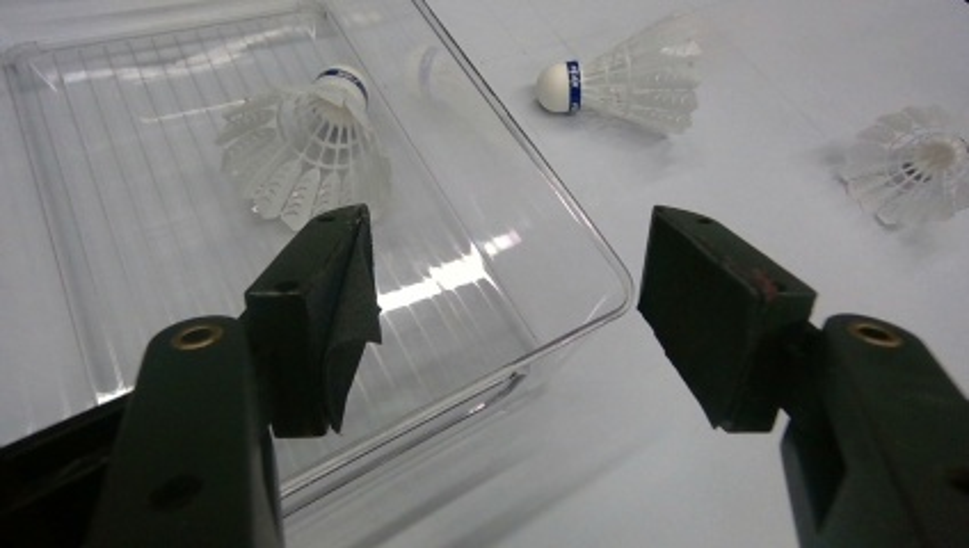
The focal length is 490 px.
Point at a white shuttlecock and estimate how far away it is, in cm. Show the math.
Position in the image: (903, 174)
Edge pixels: (903, 110), (903, 224)
Size in the image = 224 − 110 = 114 px
Physical size ≈ 6.4 cm
Distance from the camera = focal length × physical size ÷ size in the image = 490 × 6.4 ÷ 114 = 27.5 cm
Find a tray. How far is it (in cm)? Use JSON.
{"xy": [147, 243], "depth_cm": 19.9}
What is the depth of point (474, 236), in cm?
23.0
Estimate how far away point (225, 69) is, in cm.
24.9
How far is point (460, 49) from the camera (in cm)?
28.8
